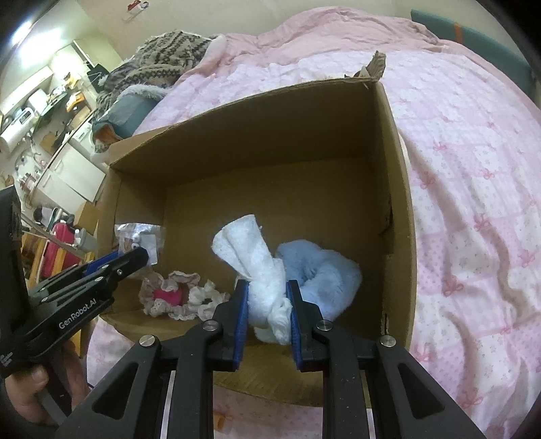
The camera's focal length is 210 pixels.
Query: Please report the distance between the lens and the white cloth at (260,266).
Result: 11.9 cm
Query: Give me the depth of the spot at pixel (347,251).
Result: 17.6 cm
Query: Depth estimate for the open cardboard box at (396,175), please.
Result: 8.8 cm
